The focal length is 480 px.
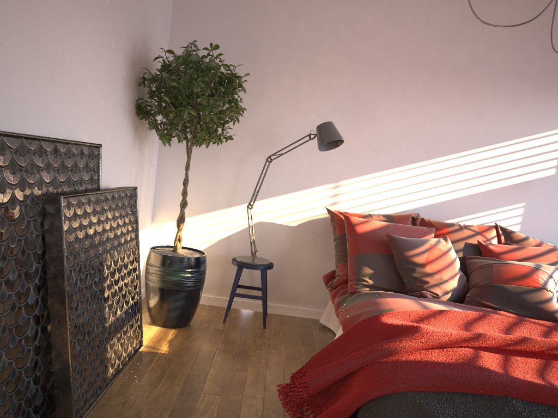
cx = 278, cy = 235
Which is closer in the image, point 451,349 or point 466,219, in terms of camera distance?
point 451,349

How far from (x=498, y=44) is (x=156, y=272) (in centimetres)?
320

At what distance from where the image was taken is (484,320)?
8.06 feet

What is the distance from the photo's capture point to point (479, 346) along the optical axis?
2.19m

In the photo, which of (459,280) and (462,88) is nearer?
(459,280)

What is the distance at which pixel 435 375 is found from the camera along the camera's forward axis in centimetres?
196

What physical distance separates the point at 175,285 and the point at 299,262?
118cm

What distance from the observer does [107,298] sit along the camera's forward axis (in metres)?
2.51

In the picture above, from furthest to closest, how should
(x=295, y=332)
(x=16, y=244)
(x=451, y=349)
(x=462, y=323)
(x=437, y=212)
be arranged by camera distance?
(x=437, y=212) → (x=295, y=332) → (x=462, y=323) → (x=451, y=349) → (x=16, y=244)

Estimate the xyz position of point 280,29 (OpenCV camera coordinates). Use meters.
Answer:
(0.02, -1.65, 3.86)

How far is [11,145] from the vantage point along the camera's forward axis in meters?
1.72

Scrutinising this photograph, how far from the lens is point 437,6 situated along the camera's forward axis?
12.6 feet

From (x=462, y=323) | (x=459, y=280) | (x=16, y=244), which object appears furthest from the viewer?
(x=459, y=280)

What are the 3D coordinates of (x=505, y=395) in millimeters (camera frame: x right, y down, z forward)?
(903, 639, 1919)

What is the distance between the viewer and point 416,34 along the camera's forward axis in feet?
12.7

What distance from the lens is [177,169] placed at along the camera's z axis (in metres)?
4.02

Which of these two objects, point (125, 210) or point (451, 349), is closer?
point (451, 349)

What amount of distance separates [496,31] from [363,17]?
1061 mm

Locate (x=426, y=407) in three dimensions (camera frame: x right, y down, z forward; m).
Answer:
(0.57, 0.67, 1.87)

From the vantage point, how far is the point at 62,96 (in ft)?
7.28

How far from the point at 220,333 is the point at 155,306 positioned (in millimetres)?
507

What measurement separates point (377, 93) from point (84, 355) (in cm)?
294

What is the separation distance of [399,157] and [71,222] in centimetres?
275
